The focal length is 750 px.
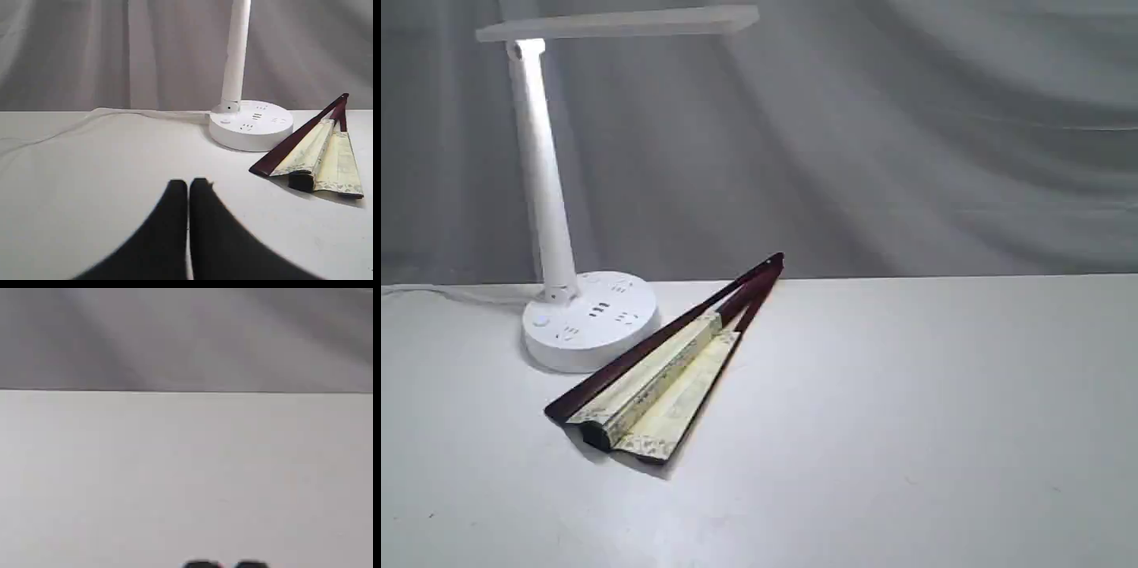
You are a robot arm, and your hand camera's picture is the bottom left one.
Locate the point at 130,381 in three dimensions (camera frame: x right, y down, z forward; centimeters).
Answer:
(-11.2, -9.3, 152.0)

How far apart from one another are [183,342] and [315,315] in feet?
0.86

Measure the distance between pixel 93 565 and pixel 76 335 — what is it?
3.464 feet

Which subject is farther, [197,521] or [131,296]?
[131,296]

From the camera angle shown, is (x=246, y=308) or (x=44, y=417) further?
(x=246, y=308)

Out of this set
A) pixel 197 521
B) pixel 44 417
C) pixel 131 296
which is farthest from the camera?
pixel 131 296

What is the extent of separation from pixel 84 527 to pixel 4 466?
109 millimetres

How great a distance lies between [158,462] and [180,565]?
0.13 meters

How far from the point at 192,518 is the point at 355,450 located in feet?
0.52

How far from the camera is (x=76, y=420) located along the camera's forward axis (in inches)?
25.48

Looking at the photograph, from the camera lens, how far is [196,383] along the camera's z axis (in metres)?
1.51

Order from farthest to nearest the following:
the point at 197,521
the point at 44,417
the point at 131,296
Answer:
the point at 131,296 → the point at 44,417 → the point at 197,521

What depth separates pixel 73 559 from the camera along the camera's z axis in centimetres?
47.7

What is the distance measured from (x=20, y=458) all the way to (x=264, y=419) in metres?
0.20

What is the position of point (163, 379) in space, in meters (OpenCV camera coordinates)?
(-0.047, -0.098, 1.513)

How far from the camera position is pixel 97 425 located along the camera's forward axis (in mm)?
636

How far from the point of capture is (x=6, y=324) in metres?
1.48

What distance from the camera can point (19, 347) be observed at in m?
1.50

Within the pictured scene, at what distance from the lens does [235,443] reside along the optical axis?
0.60 meters

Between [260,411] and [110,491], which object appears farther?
[260,411]

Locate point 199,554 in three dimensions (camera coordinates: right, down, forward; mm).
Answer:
(9, 80, 476)

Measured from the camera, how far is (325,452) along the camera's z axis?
0.58m

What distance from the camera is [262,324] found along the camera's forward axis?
57.26 inches
